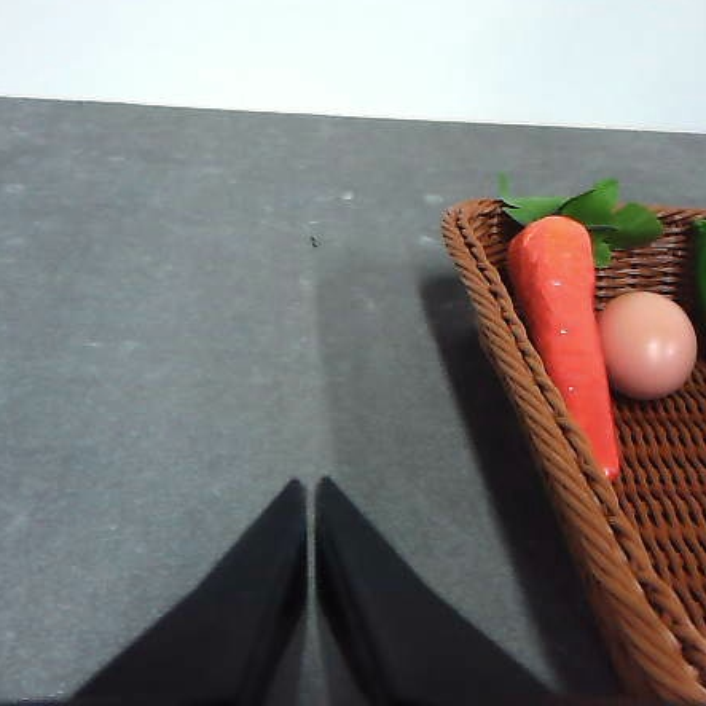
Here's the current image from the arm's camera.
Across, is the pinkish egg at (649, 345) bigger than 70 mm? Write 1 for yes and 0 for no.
0

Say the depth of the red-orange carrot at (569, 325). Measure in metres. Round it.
Estimated at 0.31 m.

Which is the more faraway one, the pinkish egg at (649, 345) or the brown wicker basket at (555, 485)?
The pinkish egg, it's more distant.

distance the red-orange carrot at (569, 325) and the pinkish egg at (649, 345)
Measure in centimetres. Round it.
Straight line: 3 cm.

